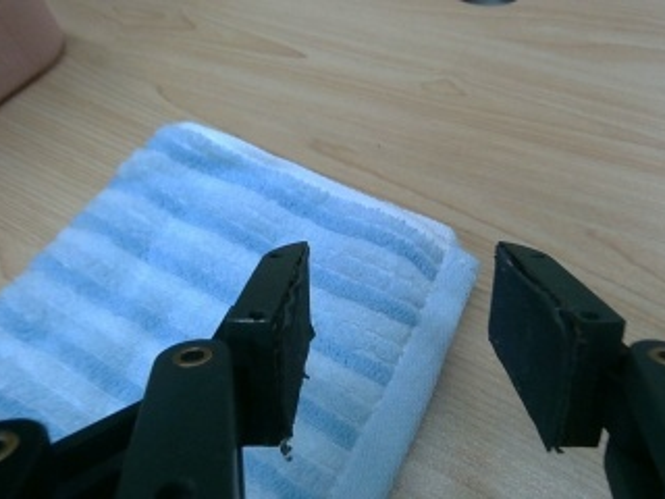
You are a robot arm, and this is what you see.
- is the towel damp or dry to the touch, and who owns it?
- I can't tell from a photo how damp the towel feels or who owns it.
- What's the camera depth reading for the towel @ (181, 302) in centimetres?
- about 13.9 centimetres
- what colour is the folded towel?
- The towel is light blue with darker blue stripes.
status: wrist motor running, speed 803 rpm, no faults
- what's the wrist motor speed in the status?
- The wrist motor speed is 803 rpm.
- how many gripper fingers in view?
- Two gripper fingers.
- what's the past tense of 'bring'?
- The past tense of 'bring' is 'brought'.
